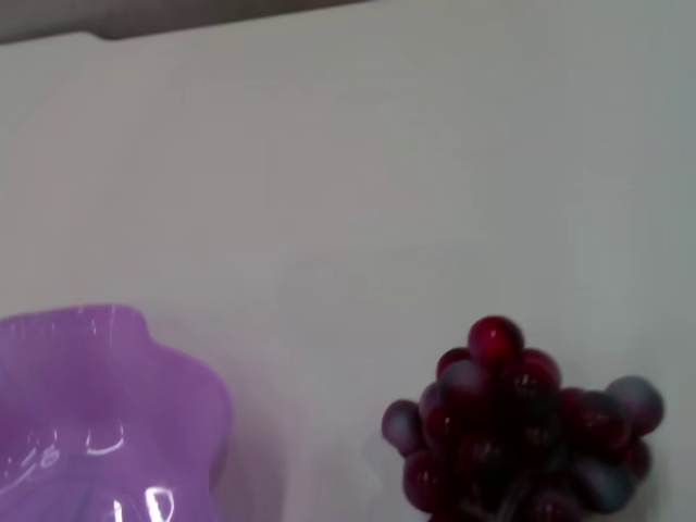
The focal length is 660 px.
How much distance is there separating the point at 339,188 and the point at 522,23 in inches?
7.08

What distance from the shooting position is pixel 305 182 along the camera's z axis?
41.4cm

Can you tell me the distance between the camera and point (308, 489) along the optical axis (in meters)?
0.282

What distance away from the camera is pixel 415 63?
0.461m

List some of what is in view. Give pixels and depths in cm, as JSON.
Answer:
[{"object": "plate", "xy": [97, 390], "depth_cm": 31.3}]

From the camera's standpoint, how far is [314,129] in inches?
17.53

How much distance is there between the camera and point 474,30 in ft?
1.526

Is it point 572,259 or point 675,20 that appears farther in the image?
point 675,20

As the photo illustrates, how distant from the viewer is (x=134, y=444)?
314 mm

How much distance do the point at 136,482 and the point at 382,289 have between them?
14.8cm

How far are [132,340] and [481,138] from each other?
8.95 inches

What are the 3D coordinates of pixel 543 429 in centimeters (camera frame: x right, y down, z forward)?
(6.0, 5.3, 21.1)

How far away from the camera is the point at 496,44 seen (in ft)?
1.473

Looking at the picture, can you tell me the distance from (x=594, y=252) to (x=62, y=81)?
0.487m

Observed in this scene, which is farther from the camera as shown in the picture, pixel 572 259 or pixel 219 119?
pixel 219 119

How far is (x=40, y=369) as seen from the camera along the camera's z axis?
0.308 meters

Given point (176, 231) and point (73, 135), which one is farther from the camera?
point (73, 135)

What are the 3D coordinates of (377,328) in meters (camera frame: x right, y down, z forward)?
(0.011, 0.033, 0.325)
